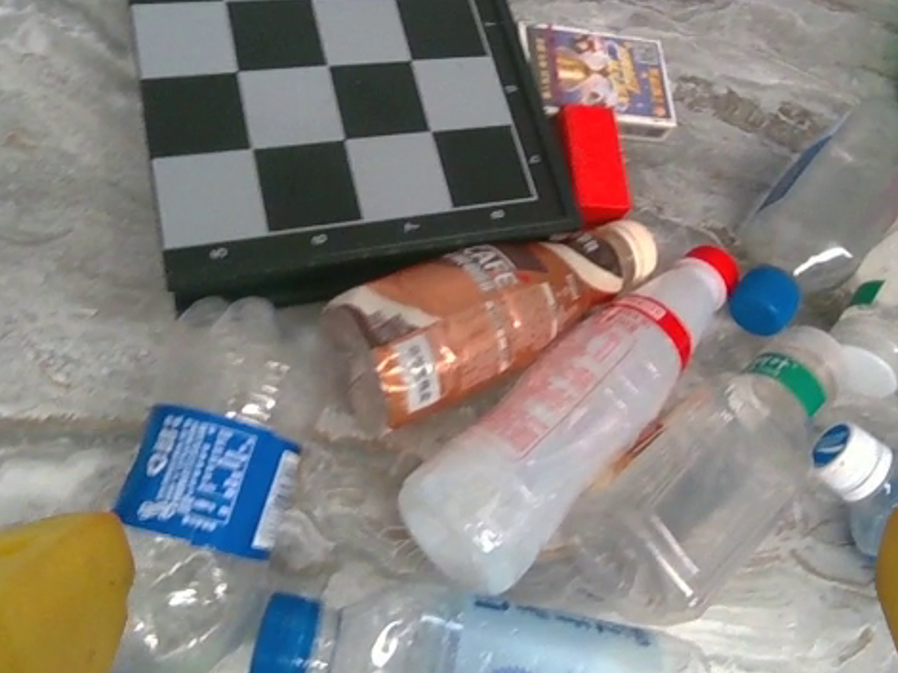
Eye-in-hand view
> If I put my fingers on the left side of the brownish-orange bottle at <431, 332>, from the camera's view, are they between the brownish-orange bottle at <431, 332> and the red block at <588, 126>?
no
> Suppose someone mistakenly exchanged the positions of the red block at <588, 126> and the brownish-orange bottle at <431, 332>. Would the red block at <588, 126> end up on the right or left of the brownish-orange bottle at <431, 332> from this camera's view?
left
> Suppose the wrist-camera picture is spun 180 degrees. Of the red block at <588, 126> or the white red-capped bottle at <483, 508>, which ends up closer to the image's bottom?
the red block
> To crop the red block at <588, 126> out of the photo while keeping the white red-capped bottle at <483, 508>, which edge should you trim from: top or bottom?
top
